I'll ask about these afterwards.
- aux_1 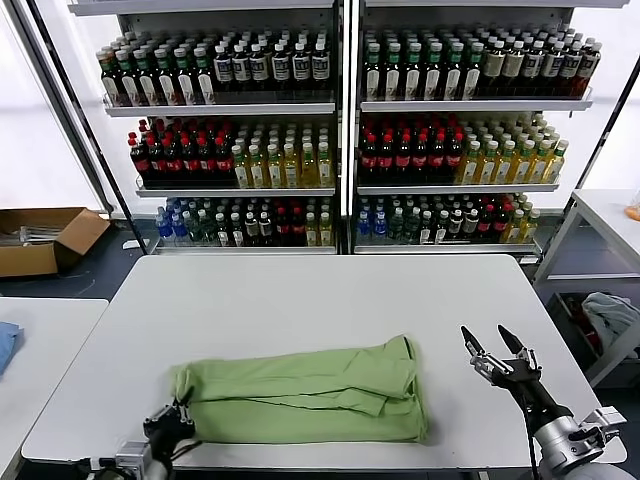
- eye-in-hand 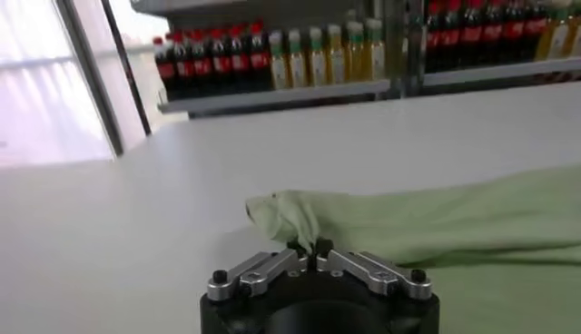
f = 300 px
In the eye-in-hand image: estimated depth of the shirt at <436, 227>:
0.27 metres
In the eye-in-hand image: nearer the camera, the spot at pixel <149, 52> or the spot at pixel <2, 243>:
The spot at pixel <2, 243>
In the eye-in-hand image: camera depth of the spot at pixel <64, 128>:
1.90 metres
